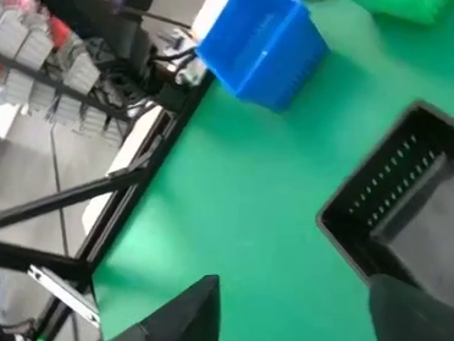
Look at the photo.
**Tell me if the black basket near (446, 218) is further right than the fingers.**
Yep.

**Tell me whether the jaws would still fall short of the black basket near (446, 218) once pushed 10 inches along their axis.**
Nope.

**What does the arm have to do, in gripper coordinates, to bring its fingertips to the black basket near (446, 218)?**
5.1 inches to the right / 1.7 inches down / 7.0 inches forward.

